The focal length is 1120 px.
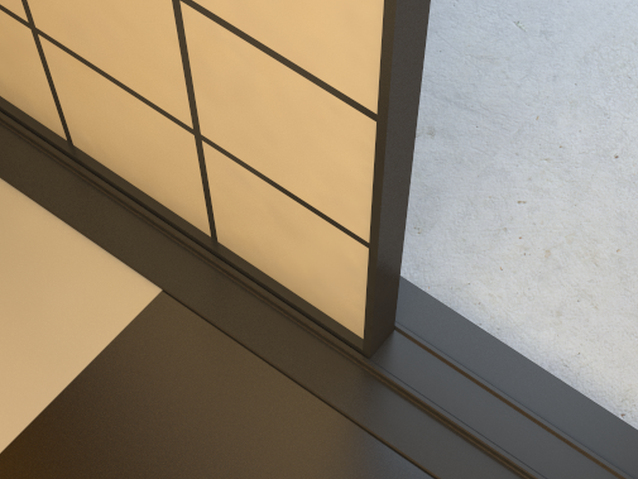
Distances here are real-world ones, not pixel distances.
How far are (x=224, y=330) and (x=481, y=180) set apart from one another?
0.60 meters

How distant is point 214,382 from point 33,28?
1.85 ft

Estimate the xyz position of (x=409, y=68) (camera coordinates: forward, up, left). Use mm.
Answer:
(1179, 177, -96)

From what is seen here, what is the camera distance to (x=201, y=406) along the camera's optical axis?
166cm

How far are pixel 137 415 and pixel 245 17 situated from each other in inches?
25.6

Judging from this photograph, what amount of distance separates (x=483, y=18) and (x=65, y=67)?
0.92 metres

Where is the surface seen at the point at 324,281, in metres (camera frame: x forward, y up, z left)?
(1.63, -0.06, -0.01)

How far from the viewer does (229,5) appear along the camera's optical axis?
50.7 inches

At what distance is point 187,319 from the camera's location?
5.70 feet

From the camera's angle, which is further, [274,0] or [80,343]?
[80,343]

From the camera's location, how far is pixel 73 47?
1.62m

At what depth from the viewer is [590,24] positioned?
2253 mm

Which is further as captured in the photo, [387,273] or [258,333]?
[258,333]

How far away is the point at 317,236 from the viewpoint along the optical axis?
1544 mm

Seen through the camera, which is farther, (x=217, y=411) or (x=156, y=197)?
(x=156, y=197)

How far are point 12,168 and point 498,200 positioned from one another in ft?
2.71

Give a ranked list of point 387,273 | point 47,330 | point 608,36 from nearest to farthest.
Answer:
point 387,273
point 47,330
point 608,36

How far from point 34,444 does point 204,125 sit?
52cm

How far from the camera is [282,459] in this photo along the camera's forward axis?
161cm

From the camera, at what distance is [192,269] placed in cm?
178

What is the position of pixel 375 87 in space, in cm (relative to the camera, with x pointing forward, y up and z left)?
(121, 16, -6)

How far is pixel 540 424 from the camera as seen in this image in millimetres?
1614

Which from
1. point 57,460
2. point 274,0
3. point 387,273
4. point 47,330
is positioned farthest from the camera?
point 47,330
